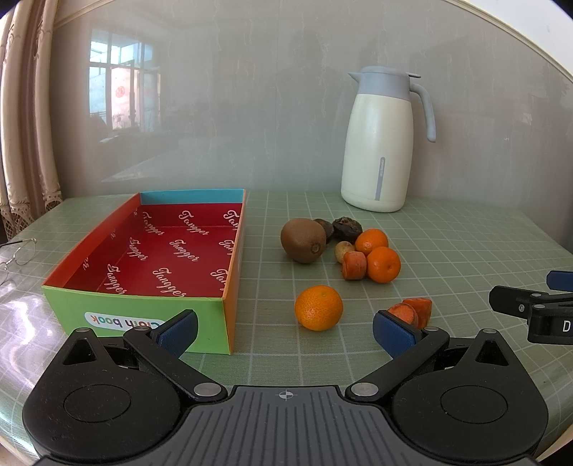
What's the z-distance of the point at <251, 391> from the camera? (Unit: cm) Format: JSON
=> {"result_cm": 6.0}
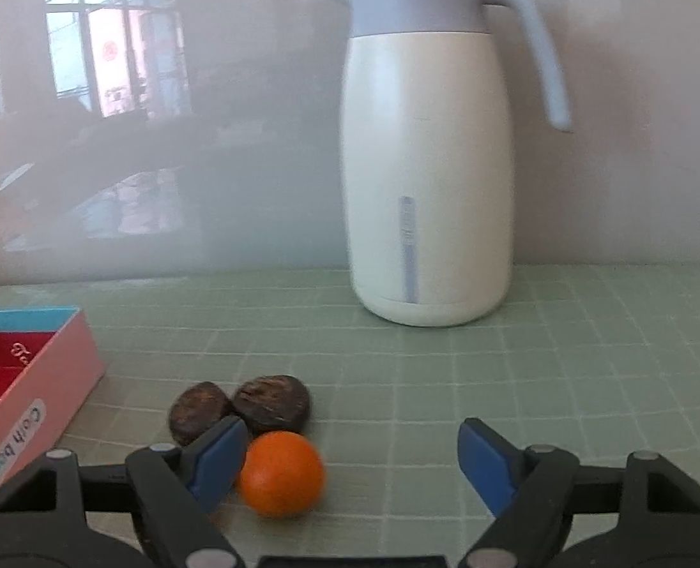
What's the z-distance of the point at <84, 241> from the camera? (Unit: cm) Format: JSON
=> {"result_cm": 52.6}
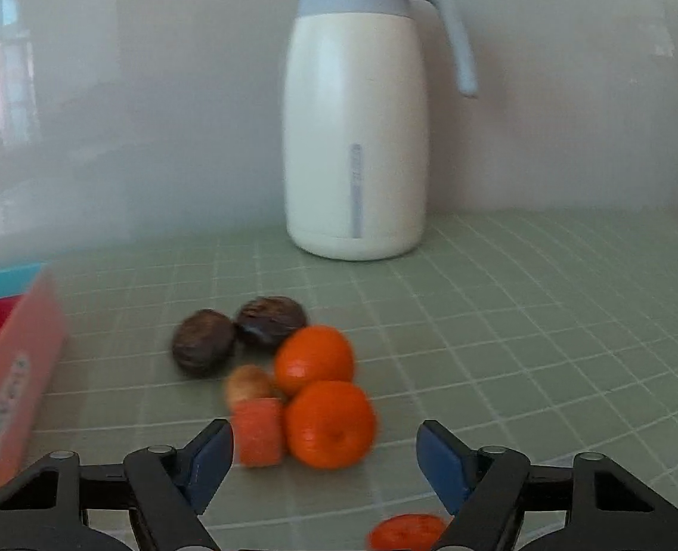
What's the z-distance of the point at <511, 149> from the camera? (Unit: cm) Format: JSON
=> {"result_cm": 50.5}
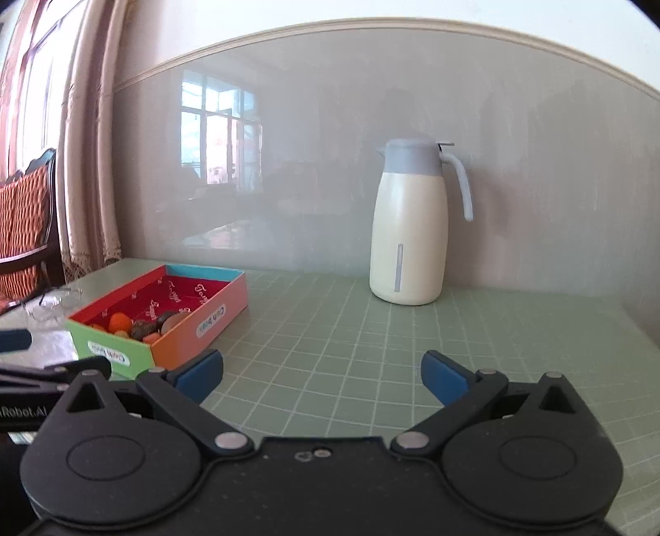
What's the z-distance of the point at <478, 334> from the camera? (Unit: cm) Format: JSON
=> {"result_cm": 39.9}
